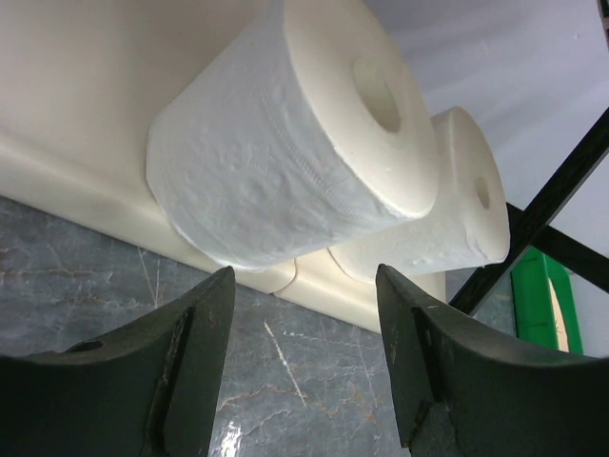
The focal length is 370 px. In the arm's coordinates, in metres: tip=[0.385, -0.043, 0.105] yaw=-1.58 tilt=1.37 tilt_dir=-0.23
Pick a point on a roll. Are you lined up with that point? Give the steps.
Roll: at (297, 149)
Where the gripper would land, going straight down: (184, 308)
Offset right in the image ~ -0.027 m (measured parallel to the ground, though from here the point appears right of the landing spot)
Offset up in the image ~ 0.037 m
Image right, in the arm's axes = (cos(yaw), sin(yaw)) = (cos(-1.58), sin(-1.58)) = (-0.009, -1.000)
Image up, in the arm's axes = (-sin(yaw), cos(yaw)) = (1.000, -0.009)
Move = offset right * image right + offset up * image up = -0.027 * (-0.009, -1.000) + 0.037 * (1.000, -0.009) = (0.037, 0.027) m
Target = tip + move = (0.385, -0.043) + (0.037, 0.027) = (0.422, -0.016) m
Distance to move = sqrt(0.037**2 + 0.027**2) = 0.046 m
Lined up (within 0.02 m)? 0.046 >= 0.02, so no
